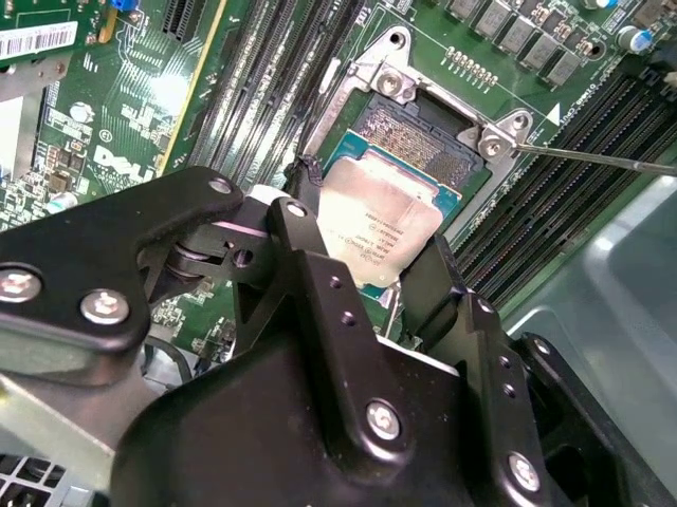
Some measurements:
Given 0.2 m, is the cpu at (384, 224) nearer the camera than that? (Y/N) Y
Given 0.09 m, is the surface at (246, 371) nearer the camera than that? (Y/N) Y
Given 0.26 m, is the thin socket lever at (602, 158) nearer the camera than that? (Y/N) Y
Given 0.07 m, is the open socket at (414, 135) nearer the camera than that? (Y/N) N
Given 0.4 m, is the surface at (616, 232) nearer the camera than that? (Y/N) Y
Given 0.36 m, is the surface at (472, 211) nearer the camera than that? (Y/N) Y
